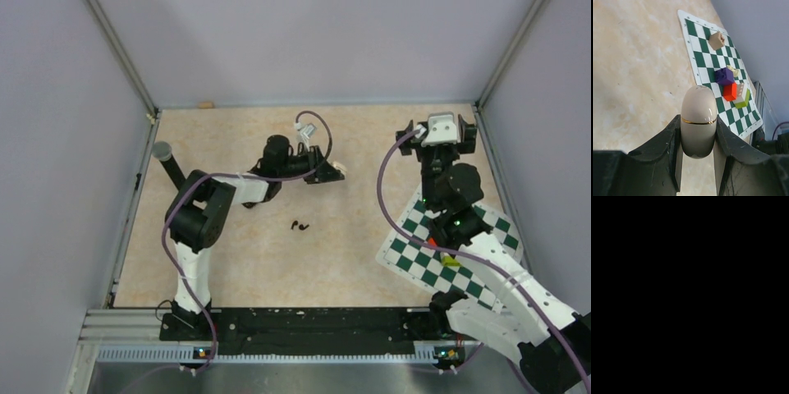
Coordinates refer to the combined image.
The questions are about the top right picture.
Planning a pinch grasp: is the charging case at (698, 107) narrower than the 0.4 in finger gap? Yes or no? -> no
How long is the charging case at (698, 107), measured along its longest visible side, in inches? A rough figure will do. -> It's about 2 in long.
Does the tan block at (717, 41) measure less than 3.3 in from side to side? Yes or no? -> yes
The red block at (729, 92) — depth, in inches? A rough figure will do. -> It's 17 in away.
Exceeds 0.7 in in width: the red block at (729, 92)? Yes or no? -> yes
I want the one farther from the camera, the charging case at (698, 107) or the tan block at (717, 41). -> The tan block, by depth.
